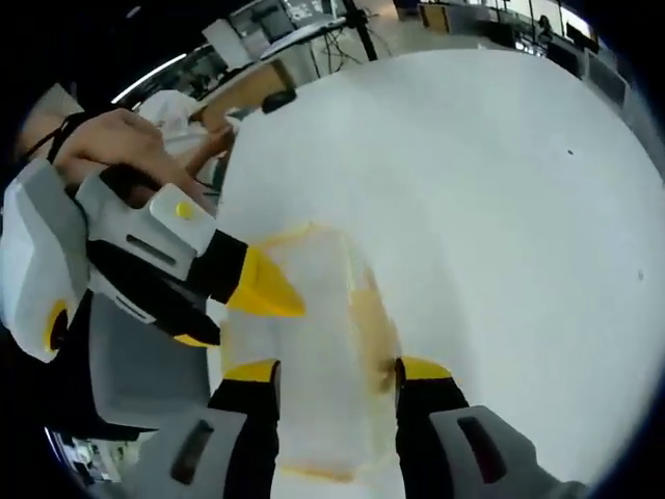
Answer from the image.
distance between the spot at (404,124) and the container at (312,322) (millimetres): 295
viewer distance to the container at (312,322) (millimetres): 209
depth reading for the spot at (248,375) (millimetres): 82
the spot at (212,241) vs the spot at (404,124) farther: spot at (404,124)
